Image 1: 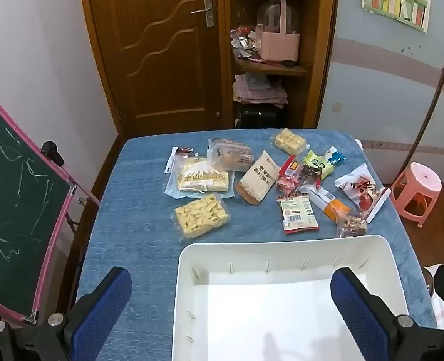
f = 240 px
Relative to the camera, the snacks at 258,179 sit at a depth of 48.3 cm.
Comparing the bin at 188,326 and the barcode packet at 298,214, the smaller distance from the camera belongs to the bin.
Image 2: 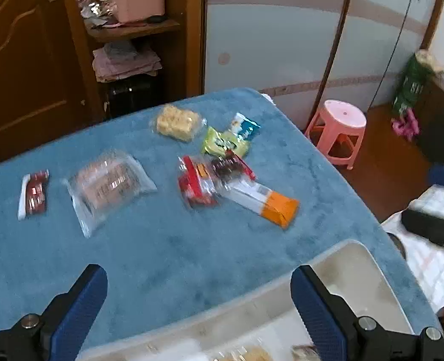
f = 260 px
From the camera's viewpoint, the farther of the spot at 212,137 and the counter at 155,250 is the spot at 212,137.
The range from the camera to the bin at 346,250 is 26.0 cm.
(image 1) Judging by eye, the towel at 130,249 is 40.8 cm from the camera.
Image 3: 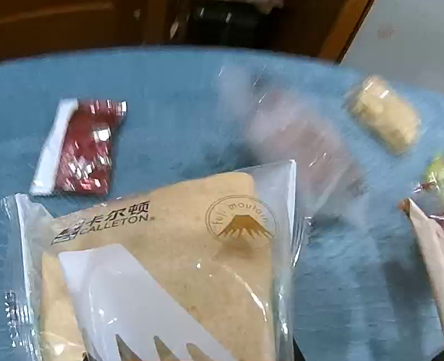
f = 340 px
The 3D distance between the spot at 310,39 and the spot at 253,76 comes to 60.6 cm.
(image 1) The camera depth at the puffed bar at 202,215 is 42.4 cm.
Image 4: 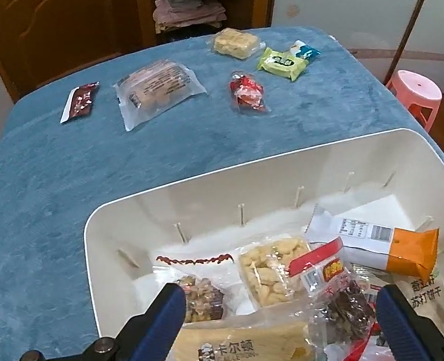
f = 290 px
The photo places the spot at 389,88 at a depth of 119.3 cm.
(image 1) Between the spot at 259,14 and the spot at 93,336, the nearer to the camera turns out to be the spot at 93,336.
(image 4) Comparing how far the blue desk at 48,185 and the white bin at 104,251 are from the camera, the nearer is the white bin.
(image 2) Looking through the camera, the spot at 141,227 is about 33.5 cm away.
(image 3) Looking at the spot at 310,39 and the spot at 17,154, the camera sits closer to the spot at 17,154.
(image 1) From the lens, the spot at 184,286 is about 30.2 cm away.
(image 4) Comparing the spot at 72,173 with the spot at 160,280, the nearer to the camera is the spot at 160,280.
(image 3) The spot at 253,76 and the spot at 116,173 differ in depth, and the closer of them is the spot at 116,173.
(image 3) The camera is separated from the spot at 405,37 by 74.7 cm.
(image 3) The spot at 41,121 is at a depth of 22.6 cm.
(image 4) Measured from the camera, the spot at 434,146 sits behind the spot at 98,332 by 11.6 cm.
